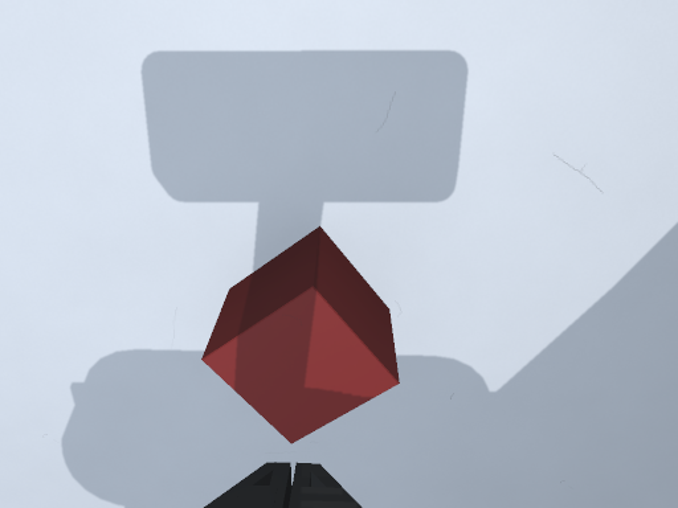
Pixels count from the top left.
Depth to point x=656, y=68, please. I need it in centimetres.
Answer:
14.3
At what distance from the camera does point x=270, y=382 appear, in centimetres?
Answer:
14.4
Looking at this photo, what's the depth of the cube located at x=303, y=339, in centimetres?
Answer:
13.7
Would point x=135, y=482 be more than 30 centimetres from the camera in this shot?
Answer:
No
